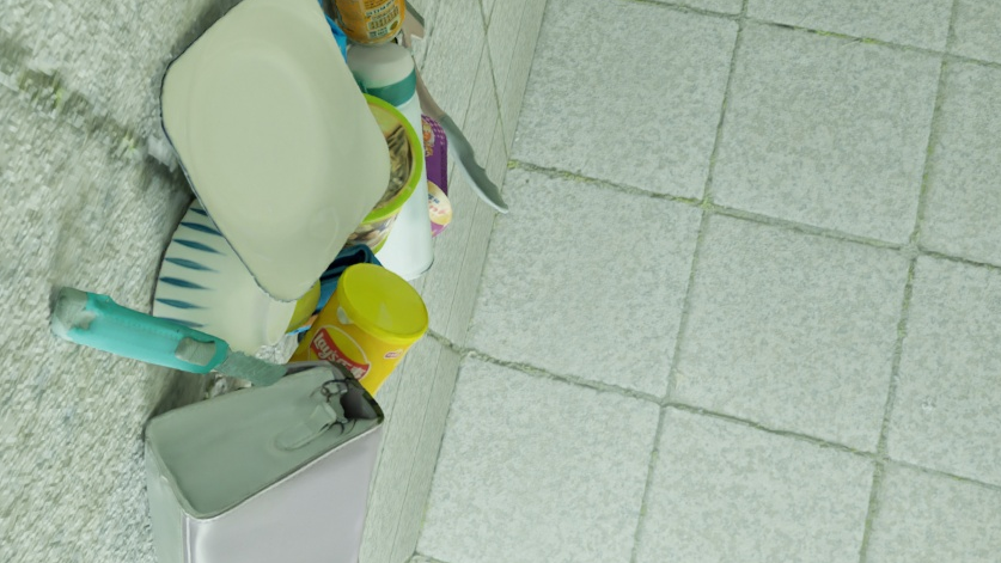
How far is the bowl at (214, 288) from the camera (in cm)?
69.6
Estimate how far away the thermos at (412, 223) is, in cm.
96.0
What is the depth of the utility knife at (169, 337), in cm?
61.4
